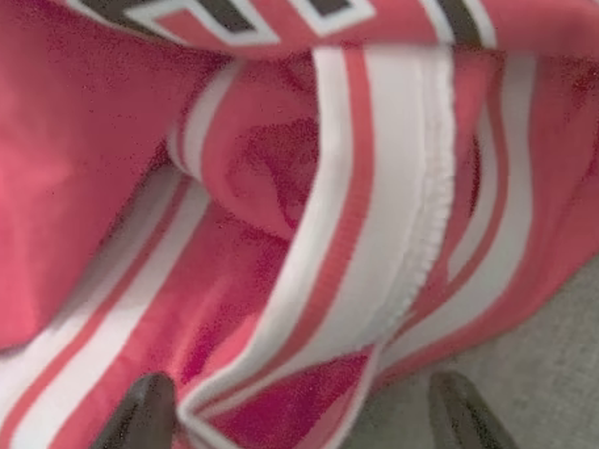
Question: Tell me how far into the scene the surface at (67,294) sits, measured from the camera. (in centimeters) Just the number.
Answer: 14.7

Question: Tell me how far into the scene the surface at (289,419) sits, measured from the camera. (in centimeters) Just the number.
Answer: 11.6

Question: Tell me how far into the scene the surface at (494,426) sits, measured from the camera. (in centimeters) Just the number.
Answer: 8.9

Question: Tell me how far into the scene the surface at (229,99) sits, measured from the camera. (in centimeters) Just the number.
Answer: 11.8

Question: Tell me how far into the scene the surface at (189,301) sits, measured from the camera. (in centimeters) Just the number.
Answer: 13.9

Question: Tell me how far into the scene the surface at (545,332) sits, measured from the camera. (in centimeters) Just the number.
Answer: 13.0

